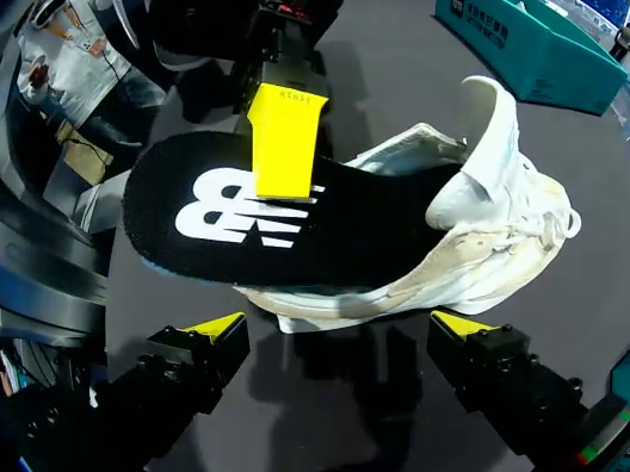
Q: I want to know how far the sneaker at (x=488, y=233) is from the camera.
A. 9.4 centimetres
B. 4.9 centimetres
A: A. 9.4 centimetres
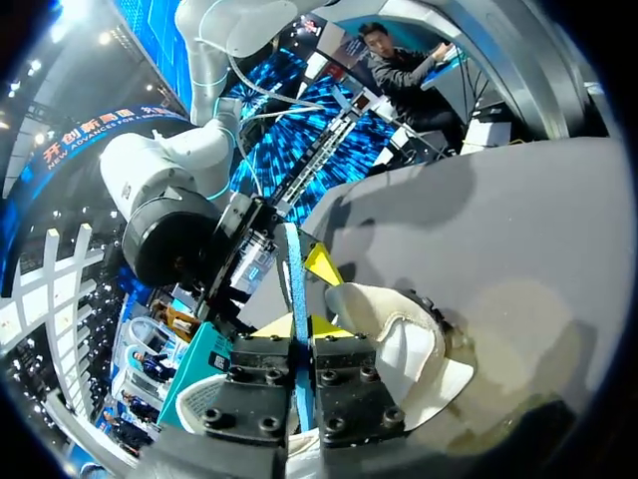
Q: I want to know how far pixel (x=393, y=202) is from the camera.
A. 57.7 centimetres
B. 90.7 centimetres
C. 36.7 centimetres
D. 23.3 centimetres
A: C. 36.7 centimetres
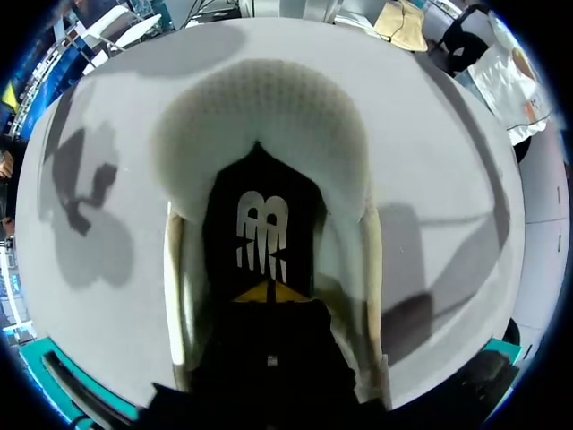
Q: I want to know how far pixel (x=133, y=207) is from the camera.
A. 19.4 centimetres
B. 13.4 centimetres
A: B. 13.4 centimetres
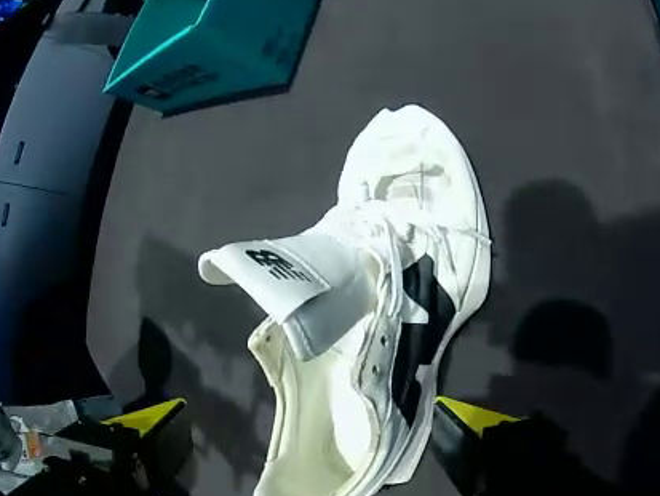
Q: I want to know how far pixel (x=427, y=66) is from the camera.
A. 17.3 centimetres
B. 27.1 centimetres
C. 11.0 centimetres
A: B. 27.1 centimetres
